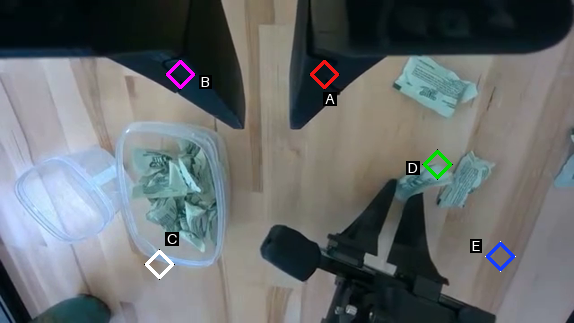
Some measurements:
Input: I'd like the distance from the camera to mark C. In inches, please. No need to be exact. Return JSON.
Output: {"answer_in": 15}
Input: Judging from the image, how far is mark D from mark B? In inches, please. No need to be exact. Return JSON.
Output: {"answer_in": 10}
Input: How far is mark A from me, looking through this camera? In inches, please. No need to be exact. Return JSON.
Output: {"answer_in": 3}
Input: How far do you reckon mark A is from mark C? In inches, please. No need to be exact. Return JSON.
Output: {"answer_in": 15}
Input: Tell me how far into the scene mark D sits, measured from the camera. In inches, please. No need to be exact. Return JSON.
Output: {"answer_in": 10}
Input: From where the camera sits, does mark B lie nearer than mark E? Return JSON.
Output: {"answer": true}
